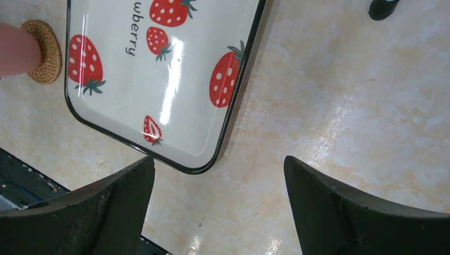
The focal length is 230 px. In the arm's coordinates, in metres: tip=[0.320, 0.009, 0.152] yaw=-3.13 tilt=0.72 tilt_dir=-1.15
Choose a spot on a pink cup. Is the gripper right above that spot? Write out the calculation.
Pink cup: pixel (14, 50)
Spot straight below the gripper: (259, 123)
Offset right in the picture ≈ -0.337 m
Offset up in the picture ≈ 0.090 m
Picture right, in the arm's axes = (cos(yaw), sin(yaw)) = (cos(-3.13), sin(-3.13)) = (-1.000, -0.012)
Picture up, in the arm's axes = (-sin(yaw), cos(yaw)) = (0.012, -1.000)
Move = offset right * picture right + offset up * picture up = -0.337 * (-1.000, -0.012) + 0.090 * (0.012, -1.000) = (0.338, -0.086) m
Goal = tip + move = (0.320, 0.009) + (0.338, -0.086) = (0.658, -0.077) m
Distance to move = sqrt(0.338^2 + (-0.086)^2) = 0.349 m
Lined up (within 0.02 m)? 0.349 >= 0.02, so no
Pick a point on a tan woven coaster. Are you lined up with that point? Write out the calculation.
Tan woven coaster: pixel (50, 59)
Spot straight below the gripper: (259, 123)
Offset right in the picture ≈ -0.338 m
Offset up in the picture ≈ 0.083 m
Picture right, in the arm's axes = (cos(yaw), sin(yaw)) = (cos(-3.13), sin(-3.13)) = (-1.000, -0.012)
Picture up, in the arm's axes = (-sin(yaw), cos(yaw)) = (0.012, -1.000)
Move = offset right * picture right + offset up * picture up = -0.338 * (-1.000, -0.012) + 0.083 * (0.012, -1.000) = (0.339, -0.079) m
Goal = tip + move = (0.320, 0.009) + (0.339, -0.079) = (0.659, -0.070) m
Distance to move = sqrt(0.339^2 + (-0.079)^2) = 0.348 m
Lined up (within 0.02 m)? 0.348 >= 0.02, so no
